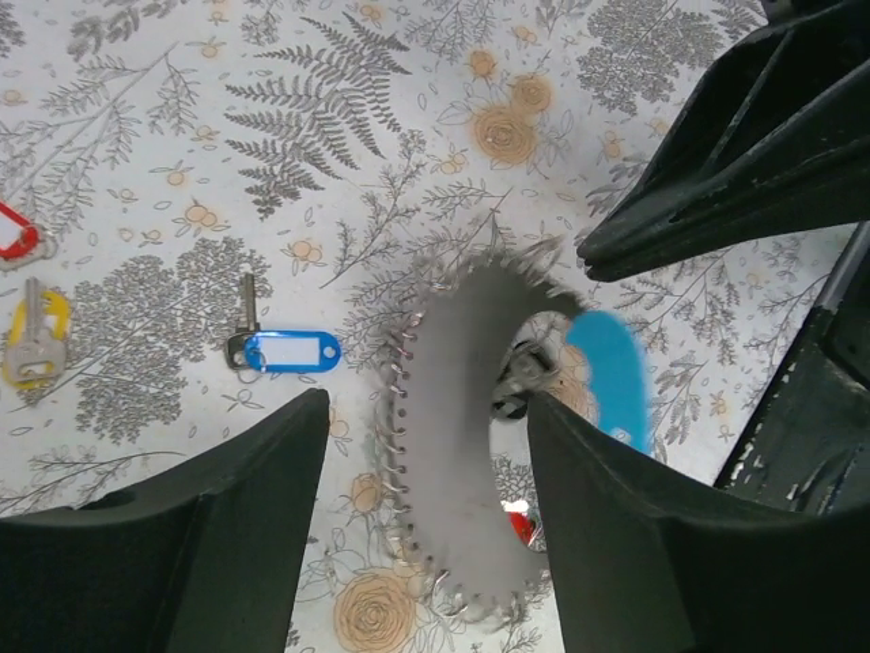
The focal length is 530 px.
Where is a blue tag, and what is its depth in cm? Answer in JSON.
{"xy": [297, 353], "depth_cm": 27.7}
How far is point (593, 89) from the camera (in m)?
0.372
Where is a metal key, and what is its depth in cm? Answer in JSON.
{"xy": [234, 350], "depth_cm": 27.1}
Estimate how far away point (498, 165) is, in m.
0.338
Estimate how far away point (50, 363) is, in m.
0.249
